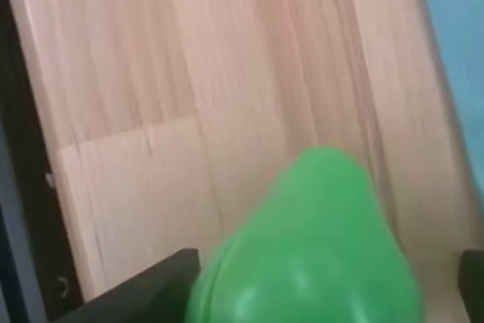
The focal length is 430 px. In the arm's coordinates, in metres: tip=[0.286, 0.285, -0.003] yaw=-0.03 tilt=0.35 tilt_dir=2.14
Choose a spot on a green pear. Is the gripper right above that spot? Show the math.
Green pear: pixel (306, 316)
Where the gripper would land: (341, 269)
Gap right in the picture ≈ -0.003 m
Gap up in the picture ≈ -0.001 m
Picture right, in the arm's axes = (cos(yaw), sin(yaw)) = (cos(-0.03), sin(-0.03)) = (1.000, -0.030)
Picture up, in the arm's axes = (-sin(yaw), cos(yaw)) = (0.030, 1.000)
Move = gap right × picture right + gap up × picture up = -0.003 × (1.000, -0.030) + (-0.001) × (0.030, 1.000) = (-0.003, -0.001) m
New position = tip + move = (0.286, 0.285) + (-0.003, -0.001) = (0.283, 0.284) m
Distance to move = √((-0.003)² + (-0.001)²) = 0.003 m
Lined up (within 0.02 m)? 0.003 < 0.02, so yes
